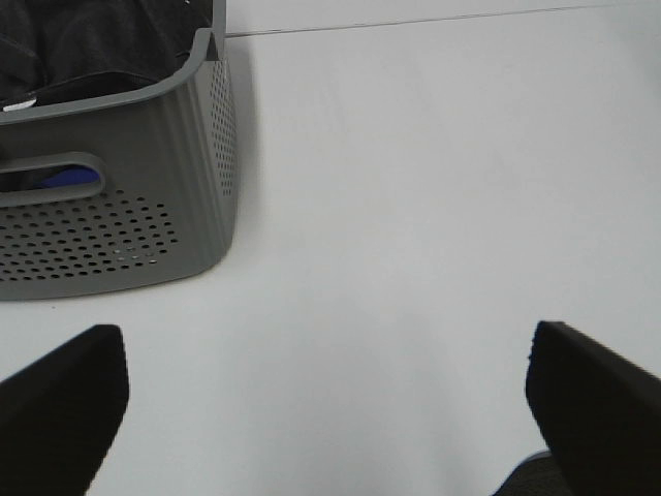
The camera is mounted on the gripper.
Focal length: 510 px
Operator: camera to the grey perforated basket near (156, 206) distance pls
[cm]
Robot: ~35.3 cm
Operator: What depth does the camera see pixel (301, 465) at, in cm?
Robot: ~33.8 cm
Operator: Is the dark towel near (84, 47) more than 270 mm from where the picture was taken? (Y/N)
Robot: Y
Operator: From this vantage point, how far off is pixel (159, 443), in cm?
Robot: ~34.7 cm
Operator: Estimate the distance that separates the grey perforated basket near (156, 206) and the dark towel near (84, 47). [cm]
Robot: ~22.5 cm
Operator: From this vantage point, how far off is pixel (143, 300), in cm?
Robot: ~42.0 cm
